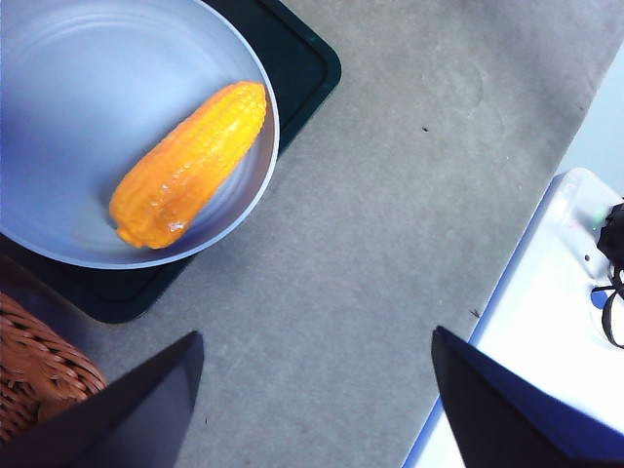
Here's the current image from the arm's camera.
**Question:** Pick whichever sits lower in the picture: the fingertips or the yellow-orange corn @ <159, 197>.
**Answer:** the fingertips

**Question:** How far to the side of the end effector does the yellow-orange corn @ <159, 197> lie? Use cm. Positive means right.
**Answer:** -9.8

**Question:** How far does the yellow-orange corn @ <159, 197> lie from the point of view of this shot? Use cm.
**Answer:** 26.8

